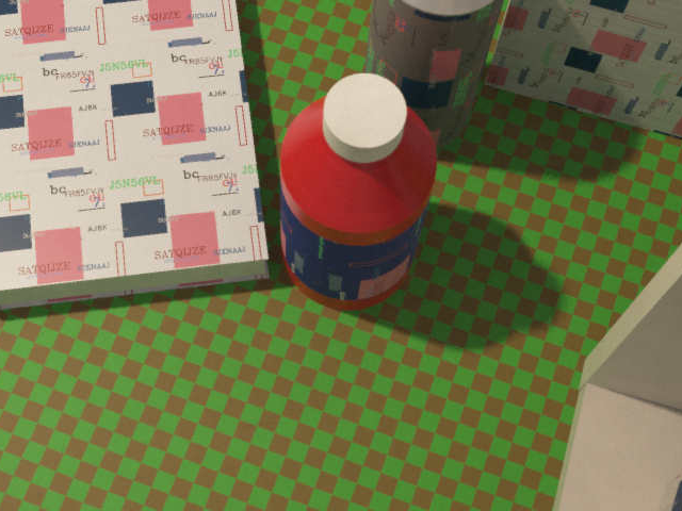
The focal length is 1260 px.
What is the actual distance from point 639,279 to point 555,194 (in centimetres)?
5.6

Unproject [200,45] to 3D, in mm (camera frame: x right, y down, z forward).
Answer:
(-66, -99, 594)

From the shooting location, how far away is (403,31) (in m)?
0.506

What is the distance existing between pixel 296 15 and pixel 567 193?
0.161 meters

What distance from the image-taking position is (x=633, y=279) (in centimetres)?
59.0

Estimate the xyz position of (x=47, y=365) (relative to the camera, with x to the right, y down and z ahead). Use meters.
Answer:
(-0.132, 0.050, 0.565)

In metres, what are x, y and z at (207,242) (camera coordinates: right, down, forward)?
(-0.059, -0.006, 0.560)

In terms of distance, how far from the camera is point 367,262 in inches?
20.45

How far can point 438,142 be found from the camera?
23.47 inches

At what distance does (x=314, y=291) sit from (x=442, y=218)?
7.5cm

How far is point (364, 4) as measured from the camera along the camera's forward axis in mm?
635

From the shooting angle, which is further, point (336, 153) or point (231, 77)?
point (231, 77)

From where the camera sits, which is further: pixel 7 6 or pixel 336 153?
pixel 7 6

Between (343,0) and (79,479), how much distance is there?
10.58 inches

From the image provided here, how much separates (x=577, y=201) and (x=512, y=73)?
6.8cm

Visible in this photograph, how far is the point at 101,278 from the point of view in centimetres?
55.2

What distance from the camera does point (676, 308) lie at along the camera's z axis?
45.0 centimetres

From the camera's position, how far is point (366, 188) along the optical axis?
18.68 inches

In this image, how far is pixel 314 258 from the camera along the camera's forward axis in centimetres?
52.7

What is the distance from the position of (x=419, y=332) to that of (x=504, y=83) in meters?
0.132
